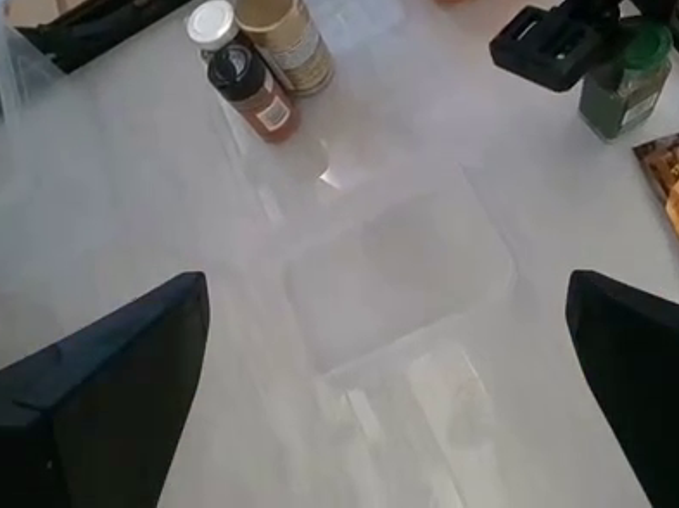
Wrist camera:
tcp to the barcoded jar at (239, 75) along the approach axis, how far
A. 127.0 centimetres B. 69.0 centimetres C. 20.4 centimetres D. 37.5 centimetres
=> D
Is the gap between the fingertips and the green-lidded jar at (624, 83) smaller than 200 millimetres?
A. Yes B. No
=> B
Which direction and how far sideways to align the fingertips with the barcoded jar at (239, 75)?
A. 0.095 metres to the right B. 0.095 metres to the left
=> B
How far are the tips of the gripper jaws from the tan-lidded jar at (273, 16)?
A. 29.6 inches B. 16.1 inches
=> B
